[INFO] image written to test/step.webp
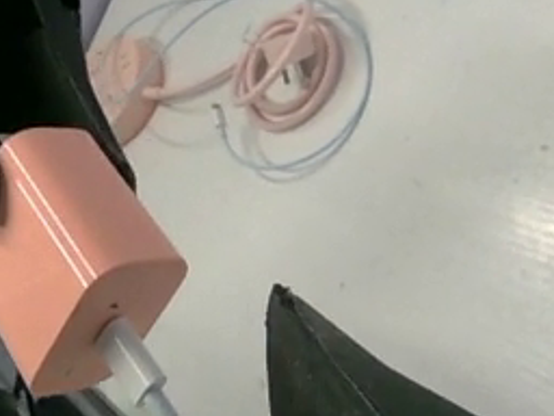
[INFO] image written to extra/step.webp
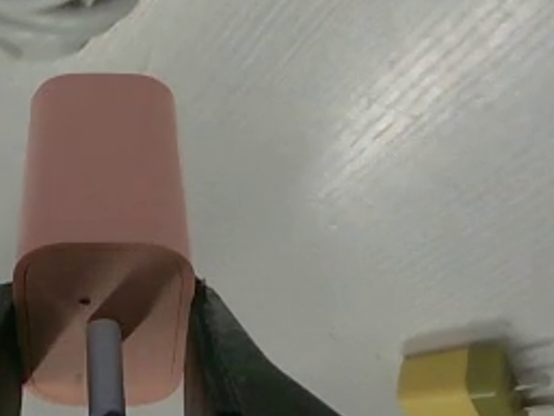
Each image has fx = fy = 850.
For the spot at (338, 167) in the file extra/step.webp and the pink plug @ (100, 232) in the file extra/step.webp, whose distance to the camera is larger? Looks like the spot at (338, 167) in the file extra/step.webp.
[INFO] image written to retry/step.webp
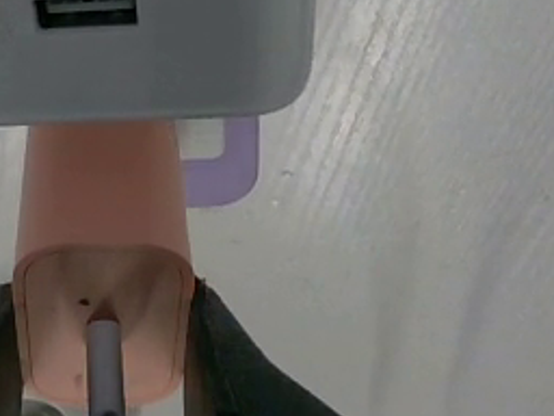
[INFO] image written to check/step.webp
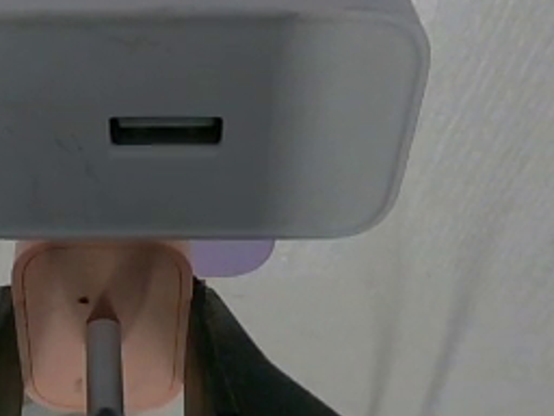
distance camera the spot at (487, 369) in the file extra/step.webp It's roughly 37.4 cm from the lens.
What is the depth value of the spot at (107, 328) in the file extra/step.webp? Its depth is about 13.5 cm.
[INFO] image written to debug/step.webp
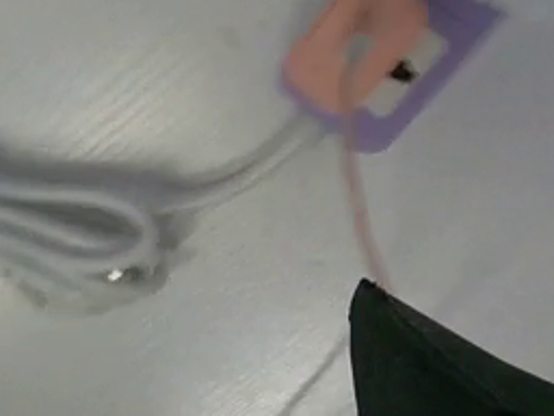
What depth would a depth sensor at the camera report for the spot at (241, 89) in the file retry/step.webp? About 10.7 cm.
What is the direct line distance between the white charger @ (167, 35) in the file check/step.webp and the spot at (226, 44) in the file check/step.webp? My estimate is 0.6 cm.
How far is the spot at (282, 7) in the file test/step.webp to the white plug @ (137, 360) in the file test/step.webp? Around 52.6 cm.
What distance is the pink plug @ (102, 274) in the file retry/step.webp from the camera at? Roughly 13.1 cm.
